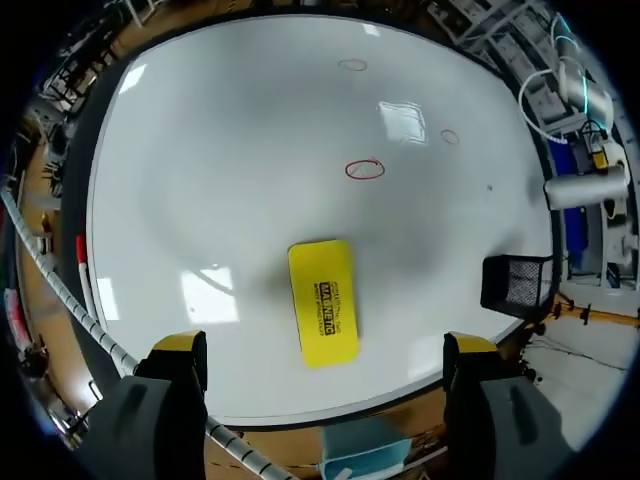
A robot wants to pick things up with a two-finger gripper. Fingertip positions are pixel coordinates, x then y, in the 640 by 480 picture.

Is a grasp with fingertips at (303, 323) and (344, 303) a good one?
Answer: No

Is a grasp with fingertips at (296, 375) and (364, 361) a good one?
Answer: No

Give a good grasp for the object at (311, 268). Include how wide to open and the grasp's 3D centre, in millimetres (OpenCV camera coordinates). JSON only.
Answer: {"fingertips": [[282, 308], [359, 295]], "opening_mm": 70, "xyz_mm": [-3, 51, 183]}

